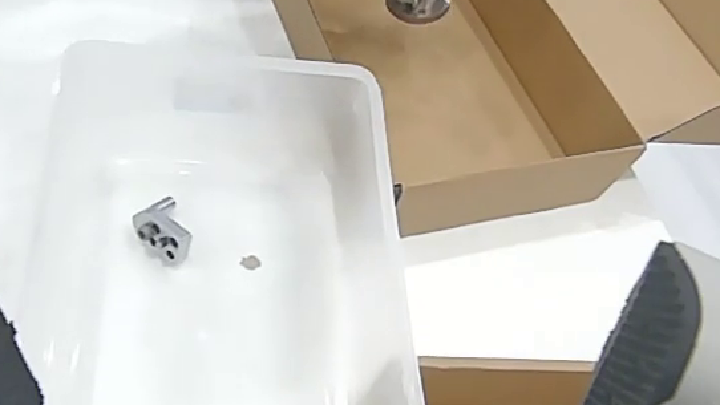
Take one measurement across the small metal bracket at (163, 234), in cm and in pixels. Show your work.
Real size: about 4.5 cm
Edge pixels: (150, 205), (177, 264)
Apparent size = sqrt((177 - 150)^2 + (264 - 205)^2) = 65 px
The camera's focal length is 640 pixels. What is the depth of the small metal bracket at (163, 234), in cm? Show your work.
Distance from the camera = focal length * real size / apparent size = 640 * 4.5 / 65 = 44.3 cm
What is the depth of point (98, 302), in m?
0.392
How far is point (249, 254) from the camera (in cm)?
43.1
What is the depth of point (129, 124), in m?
0.452
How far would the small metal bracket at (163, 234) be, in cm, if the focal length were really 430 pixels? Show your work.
Distance from the camera = focal length * real size / apparent size = 430 * 4.5 / 65 = 29.8 cm
